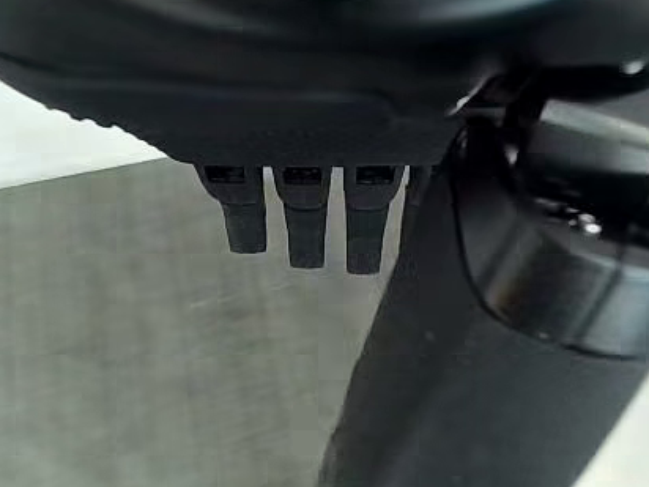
Taking point (616, 243) as the closer one, how much farther is point (200, 380)? A rough figure will do. Write numbers in words. Five hundred twenty-eight millimetres.
i need the depth for point (567, 218)
A rough figure will do. Write numbers in words. Fifty-six millimetres.
Give the depth of point (203, 238) relative to the camera. A rough figure will do. Write numbers in words. Six hundred forty-four millimetres.
From this vantage point, how far off is point (341, 377)? A rough figure will do. Write numbers in words. Five hundred ninety-three millimetres.
What's the depth of point (197, 158) in this frame? A rough figure will do. Write numbers in words. Eighty-five millimetres.
How far into the scene is point (90, 180), counting from the camera? A rough figure will do. Write numbers in words. Six hundred sixty-five millimetres.
